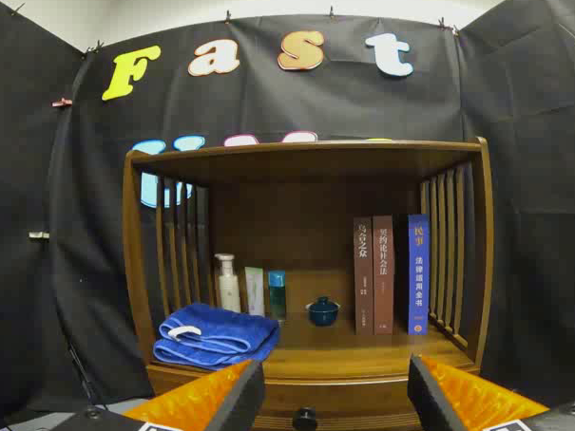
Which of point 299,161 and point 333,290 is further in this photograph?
point 333,290

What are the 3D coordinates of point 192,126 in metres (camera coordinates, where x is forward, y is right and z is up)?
(1.187, -0.397, 0.413)

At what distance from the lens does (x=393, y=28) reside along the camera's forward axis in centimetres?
118.8

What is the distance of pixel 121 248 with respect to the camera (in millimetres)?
1149

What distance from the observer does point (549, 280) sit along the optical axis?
658 millimetres

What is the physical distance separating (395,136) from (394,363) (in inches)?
38.72

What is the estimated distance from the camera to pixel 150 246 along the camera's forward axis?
1.102 m

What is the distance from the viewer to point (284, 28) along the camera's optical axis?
123.1 cm

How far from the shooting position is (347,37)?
1.199 m

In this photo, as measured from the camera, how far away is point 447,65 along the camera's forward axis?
113.3 centimetres

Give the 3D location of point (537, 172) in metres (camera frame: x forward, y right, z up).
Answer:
(0.739, 0.771, 0.175)

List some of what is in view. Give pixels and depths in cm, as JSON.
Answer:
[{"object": "countertop", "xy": [349, 350], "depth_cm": 48.7}, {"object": "wooden cabinet", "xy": [312, 327], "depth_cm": 62.5}, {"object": "dark knob", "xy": [304, 421], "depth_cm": 34.5}, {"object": "folded blue towel", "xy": [218, 334], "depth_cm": 46.6}]

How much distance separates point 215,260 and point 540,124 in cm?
109.8

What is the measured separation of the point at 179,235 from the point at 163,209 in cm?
11.0

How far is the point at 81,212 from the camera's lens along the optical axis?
1161 millimetres

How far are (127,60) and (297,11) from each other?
0.900 metres

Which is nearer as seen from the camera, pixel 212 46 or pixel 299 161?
pixel 299 161

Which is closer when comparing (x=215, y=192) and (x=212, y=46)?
(x=215, y=192)
